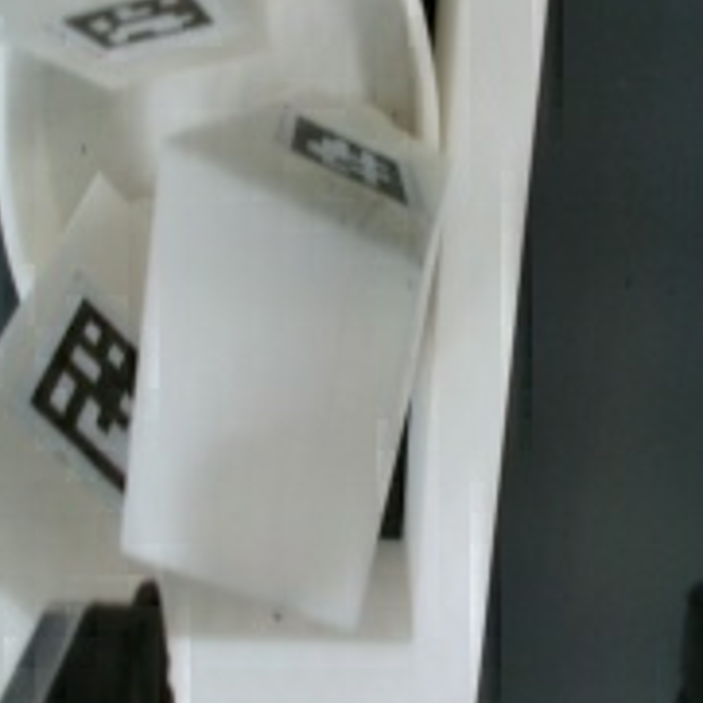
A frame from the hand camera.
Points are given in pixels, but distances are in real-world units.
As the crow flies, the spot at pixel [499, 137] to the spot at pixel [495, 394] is 0.038 m.
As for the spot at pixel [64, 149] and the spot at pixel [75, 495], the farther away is the spot at pixel [64, 149].
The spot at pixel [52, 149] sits 0.160 m from the camera.
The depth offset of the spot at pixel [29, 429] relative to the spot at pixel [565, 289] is -0.077 m.
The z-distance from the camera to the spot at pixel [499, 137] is 0.143 m.
